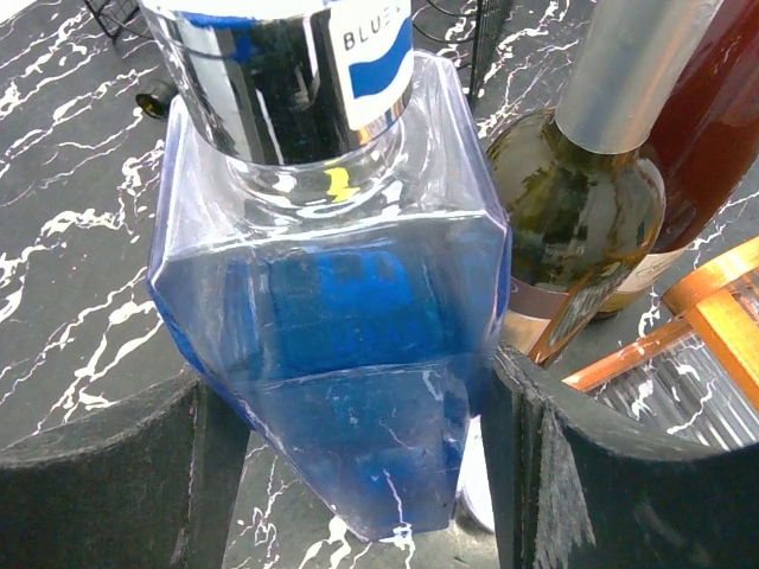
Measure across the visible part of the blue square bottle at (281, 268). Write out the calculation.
Actual size ≈ 5.7 cm
Opposite edges: (148, 271), (506, 265)
Size in the image = sqrt((506 - 148)^2 + (271 - 265)^2) = 358 px
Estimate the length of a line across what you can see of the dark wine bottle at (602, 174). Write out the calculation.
Actual size ≈ 6.2 cm
Opposite edges: (493, 145), (662, 191)
Size in the image = sqrt((662 - 493)^2 + (191 - 145)^2) = 175 px
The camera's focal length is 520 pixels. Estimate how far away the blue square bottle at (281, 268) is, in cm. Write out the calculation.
Depth = focal length * actual size / size in the image = 520 * 5.7 / 358 = 8.3 cm
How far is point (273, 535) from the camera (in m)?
0.315
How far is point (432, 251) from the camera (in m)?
0.081
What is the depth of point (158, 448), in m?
0.080
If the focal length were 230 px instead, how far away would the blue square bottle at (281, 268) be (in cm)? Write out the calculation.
Depth = focal length * actual size / size in the image = 230 * 5.7 / 358 = 3.7 cm
